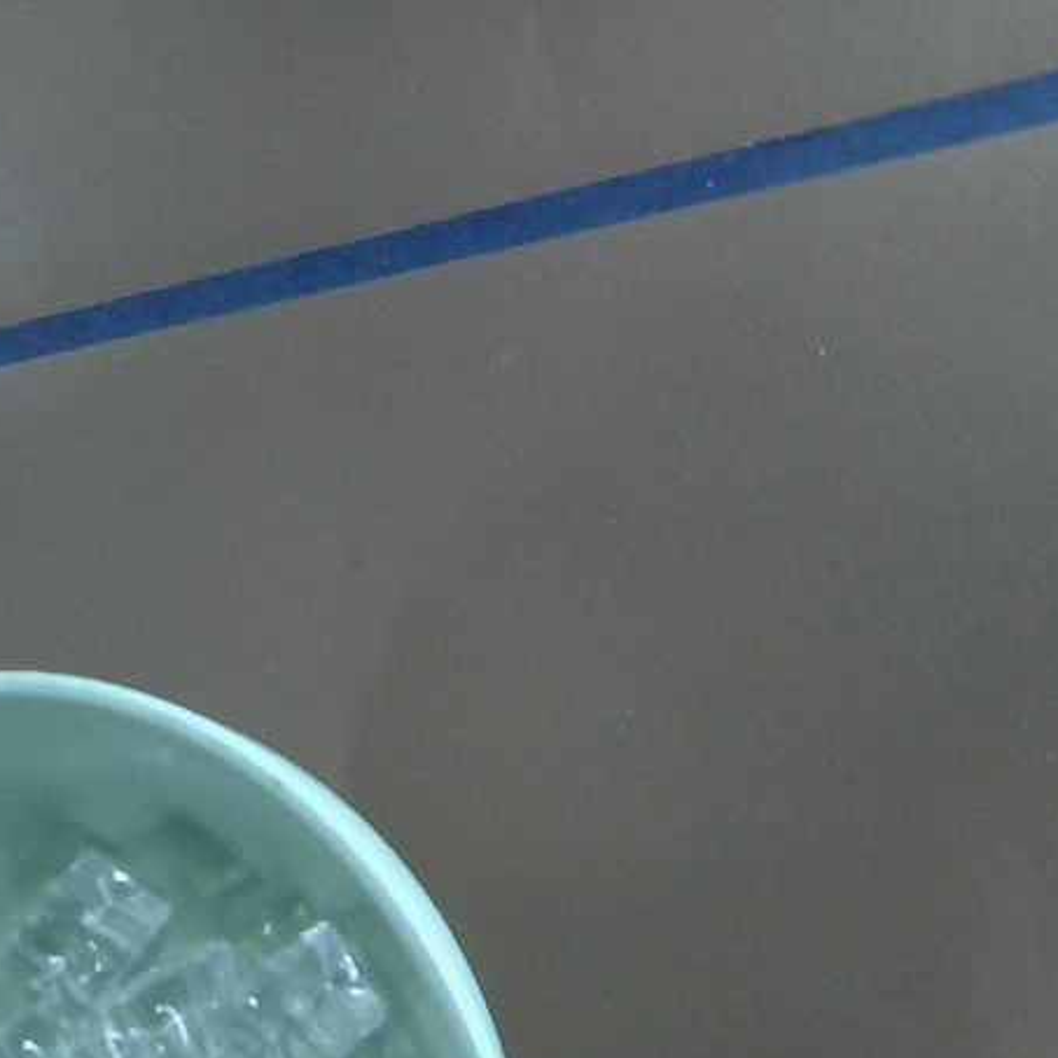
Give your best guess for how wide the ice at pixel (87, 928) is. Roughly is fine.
3 cm.
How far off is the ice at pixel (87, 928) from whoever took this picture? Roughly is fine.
20 cm.
